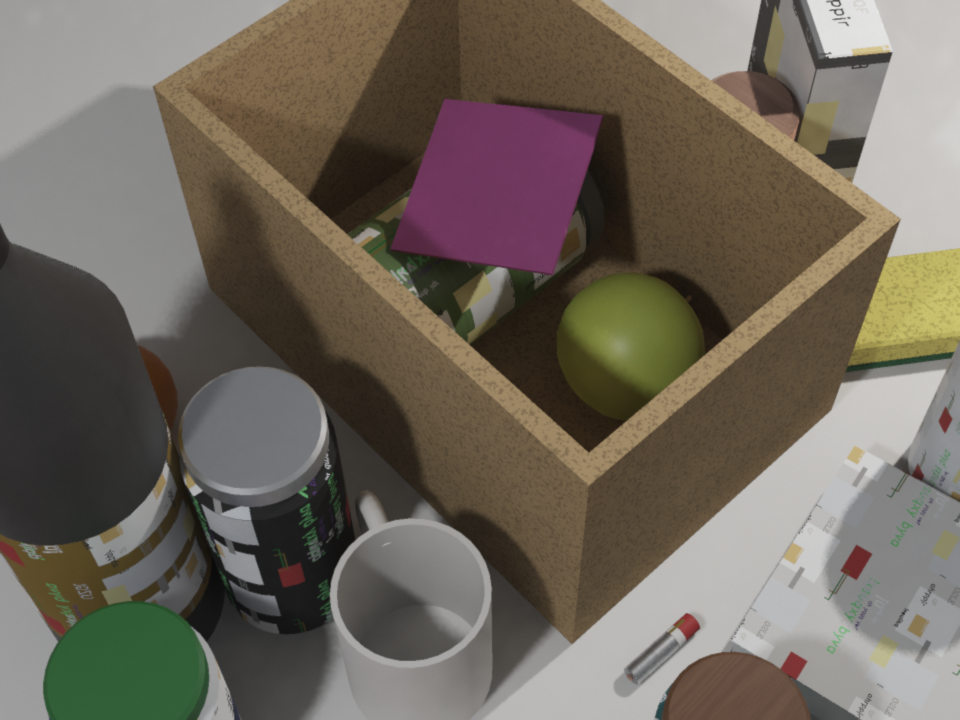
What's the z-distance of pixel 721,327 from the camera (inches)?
33.0
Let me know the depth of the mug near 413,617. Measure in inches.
29.8
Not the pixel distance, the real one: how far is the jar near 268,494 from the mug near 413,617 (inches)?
6.1
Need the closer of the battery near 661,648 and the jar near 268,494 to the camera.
jar
